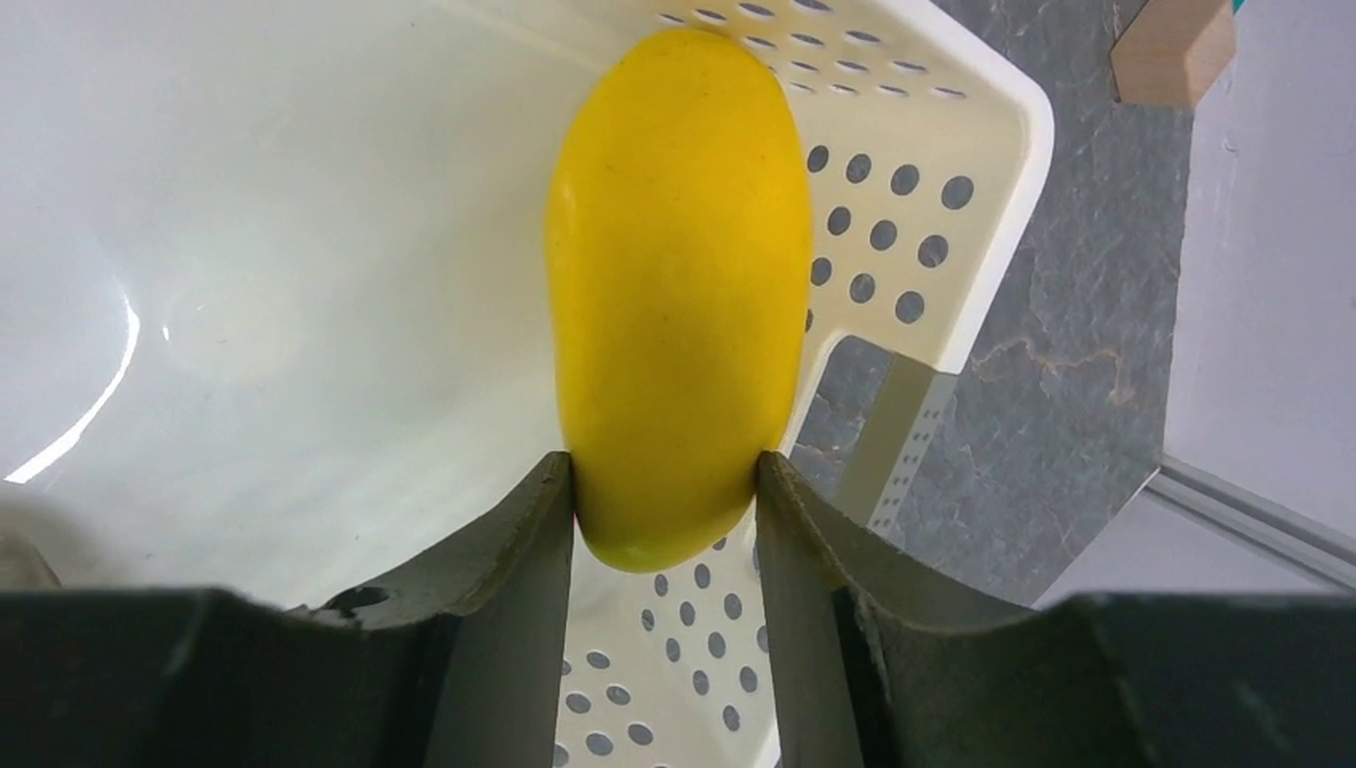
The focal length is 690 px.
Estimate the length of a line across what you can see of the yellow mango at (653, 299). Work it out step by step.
True size ≈ 5.3 cm
Edge pixels: (552, 304), (806, 293)
Size in the image = √((806 − 552)² + (304 − 293)²) = 254 px
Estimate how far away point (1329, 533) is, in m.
0.478
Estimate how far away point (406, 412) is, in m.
0.186
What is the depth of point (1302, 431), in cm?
44.4
